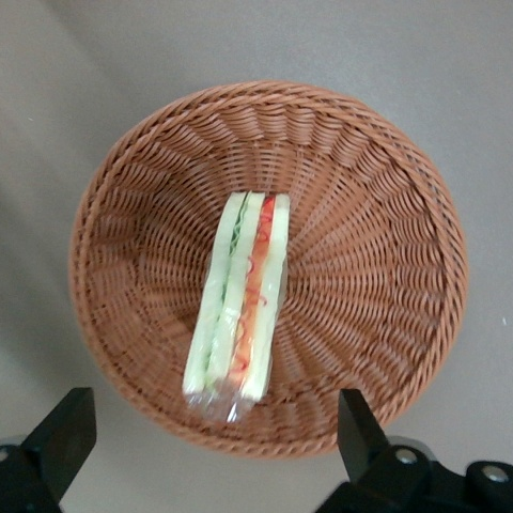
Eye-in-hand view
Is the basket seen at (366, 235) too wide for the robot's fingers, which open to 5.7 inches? Yep.
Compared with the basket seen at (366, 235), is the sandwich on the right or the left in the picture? left
